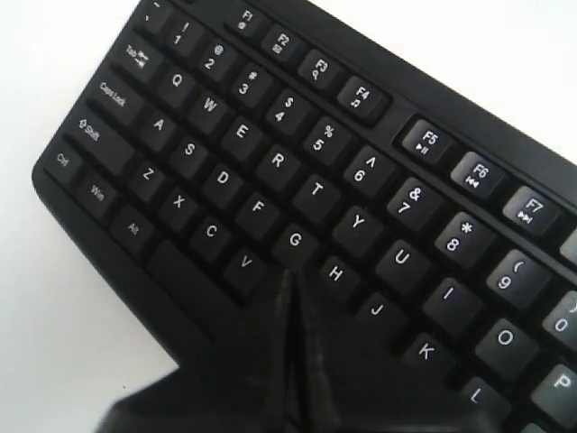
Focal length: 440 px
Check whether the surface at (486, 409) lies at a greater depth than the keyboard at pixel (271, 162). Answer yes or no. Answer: No.
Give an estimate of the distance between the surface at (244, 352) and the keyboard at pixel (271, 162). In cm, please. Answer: Just about 10.3 centimetres.
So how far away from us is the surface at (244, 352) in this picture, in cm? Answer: 7.4 centimetres, roughly.
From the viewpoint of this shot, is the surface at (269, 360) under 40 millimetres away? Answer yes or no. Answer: No.
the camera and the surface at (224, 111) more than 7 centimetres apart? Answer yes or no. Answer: Yes.
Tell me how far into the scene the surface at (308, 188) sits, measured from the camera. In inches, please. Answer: The camera is 6.4 inches from the surface at (308, 188).
